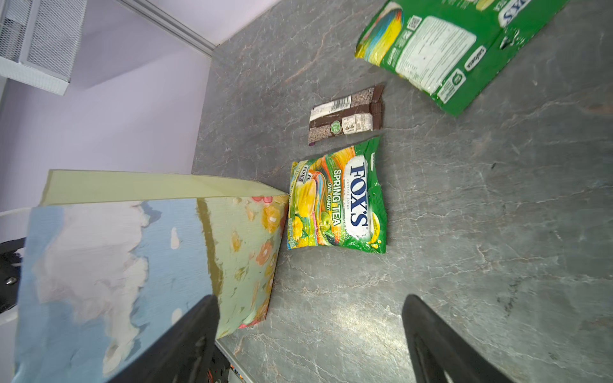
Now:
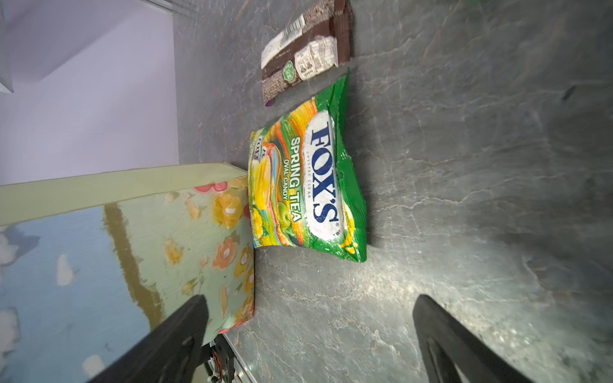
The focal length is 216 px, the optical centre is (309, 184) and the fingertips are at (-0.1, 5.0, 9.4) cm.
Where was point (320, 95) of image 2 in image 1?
[358, 145]
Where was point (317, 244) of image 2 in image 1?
[350, 242]
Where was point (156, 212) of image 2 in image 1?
[228, 210]
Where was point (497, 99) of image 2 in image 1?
[463, 163]
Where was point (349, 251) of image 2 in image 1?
[374, 246]
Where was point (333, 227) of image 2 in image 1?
[364, 229]
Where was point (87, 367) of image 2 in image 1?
[173, 316]
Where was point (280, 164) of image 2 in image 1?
[325, 185]
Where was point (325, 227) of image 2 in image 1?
[358, 229]
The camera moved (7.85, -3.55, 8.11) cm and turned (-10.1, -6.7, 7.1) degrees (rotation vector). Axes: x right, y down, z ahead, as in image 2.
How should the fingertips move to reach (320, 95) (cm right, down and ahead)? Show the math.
Same point in image 1: (358, 145)
Lens distortion: small
Without the rotation = (358, 145) rotated by (10.1, 6.7, -7.1) degrees = (381, 94)
Parallax in x = 381 - 320 = 61 px
Pixels from centre = 381 - 309 = 72 px
Depth = (focal length * move right - pixels from centre * move ahead) / parallax = (216 * 7.85 - 72 * 8.11) / 61 = (1695.6 - 583.92) / 61 = 1111.68 / 61 = 18.2 cm
Right of the camera: about 0.9 cm
Down from the camera: about -7.0 cm
From the fingertips = (right, down, depth) - fingertips = (0.9, -7.0, 18.2) - (-0.1, 5.0, 9.4) = (1.0, -12.0, 8.8) cm
Between the fingers? no
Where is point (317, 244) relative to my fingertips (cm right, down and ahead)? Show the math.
Same point in image 1: (350, 242)
Lens distortion: small
Without the rotation = (350, 242) rotated by (10.1, 6.7, -7.1) degrees = (380, 197)
Parallax in x = 380 - 317 = 63 px
Pixels from centre = 380 - 309 = 71 px
Depth = (focal length * move right - pixels from centre * move ahead) / parallax = (216 * 7.85 - 71 * 8.11) / 63 = (1695.6 - 575.81) / 63 = 1119.79 / 63 = 17.8 cm
Right of the camera: about 0.6 cm
Down from the camera: about 4.7 cm
From the fingertips = (right, down, depth) - fingertips = (0.6, 4.7, 17.8) - (-0.1, 5.0, 9.4) = (0.7, -0.3, 8.4) cm
Between the fingers? no
